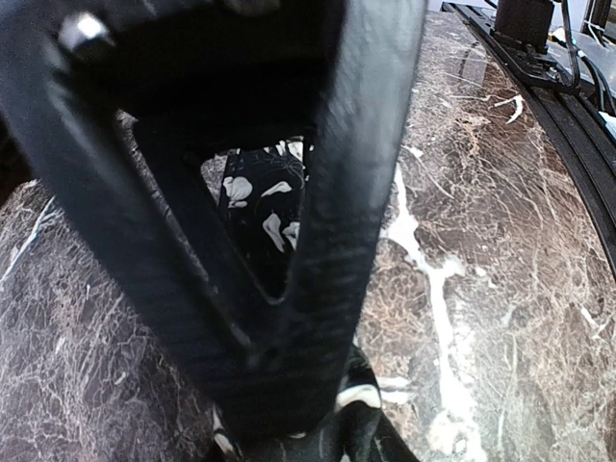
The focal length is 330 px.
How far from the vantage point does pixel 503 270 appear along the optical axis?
121 millimetres

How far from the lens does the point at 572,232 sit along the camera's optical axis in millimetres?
128

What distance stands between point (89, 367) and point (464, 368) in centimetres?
14.6

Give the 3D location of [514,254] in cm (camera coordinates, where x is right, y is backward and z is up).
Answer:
(9.5, -12.5, -1.0)

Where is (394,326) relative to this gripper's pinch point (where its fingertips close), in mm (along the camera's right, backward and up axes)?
(32, -21, 20)

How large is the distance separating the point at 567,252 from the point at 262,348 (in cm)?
15.5

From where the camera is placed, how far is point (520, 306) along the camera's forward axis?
11.0cm

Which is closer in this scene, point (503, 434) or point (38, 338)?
point (503, 434)

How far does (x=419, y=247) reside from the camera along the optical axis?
0.437 feet

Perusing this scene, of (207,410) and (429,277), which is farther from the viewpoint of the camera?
(429,277)

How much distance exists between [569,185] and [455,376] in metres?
0.139

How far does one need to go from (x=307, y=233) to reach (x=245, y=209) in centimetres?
10.5

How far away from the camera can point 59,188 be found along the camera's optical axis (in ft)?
0.109

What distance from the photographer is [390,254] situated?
0.435 feet

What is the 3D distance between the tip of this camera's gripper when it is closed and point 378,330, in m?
0.038

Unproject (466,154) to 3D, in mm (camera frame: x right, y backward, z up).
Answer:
(95, -168, 44)

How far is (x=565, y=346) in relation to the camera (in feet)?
0.313

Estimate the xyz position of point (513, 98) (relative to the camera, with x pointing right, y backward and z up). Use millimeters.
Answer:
(168, -208, 105)

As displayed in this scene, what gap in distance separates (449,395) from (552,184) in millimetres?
136

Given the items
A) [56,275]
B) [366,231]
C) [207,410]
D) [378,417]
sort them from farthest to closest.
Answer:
[56,275], [207,410], [378,417], [366,231]

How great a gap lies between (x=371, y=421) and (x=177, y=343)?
0.057 metres

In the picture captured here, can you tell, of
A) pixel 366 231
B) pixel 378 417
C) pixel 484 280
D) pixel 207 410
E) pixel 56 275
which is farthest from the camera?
pixel 56 275

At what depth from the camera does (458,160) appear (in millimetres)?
165

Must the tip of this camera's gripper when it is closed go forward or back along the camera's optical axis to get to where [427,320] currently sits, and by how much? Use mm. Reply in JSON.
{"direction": "forward", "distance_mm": 20}

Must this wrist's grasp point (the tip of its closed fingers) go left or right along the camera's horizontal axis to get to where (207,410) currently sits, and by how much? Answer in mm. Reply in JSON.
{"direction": "left", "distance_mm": 34}

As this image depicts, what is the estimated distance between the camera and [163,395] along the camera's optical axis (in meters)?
0.103

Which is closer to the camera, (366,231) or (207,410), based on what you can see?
(366,231)
